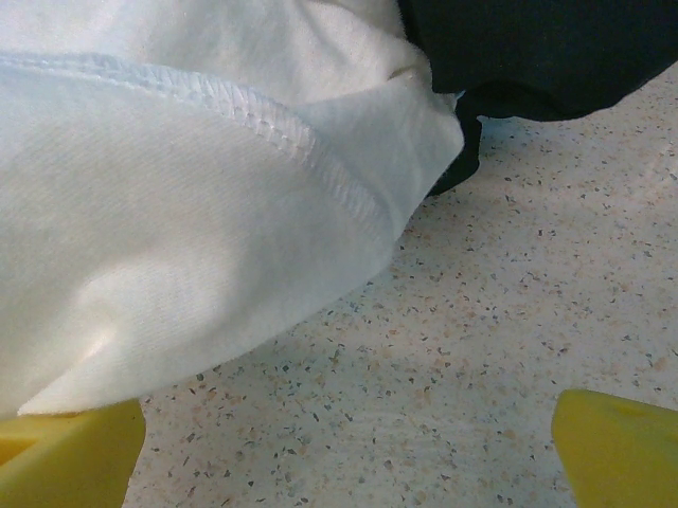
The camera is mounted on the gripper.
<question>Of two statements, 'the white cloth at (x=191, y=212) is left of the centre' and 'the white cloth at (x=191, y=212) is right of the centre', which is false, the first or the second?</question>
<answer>The second</answer>
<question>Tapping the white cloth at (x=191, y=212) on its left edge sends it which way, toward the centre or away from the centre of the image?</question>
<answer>Toward the centre</answer>
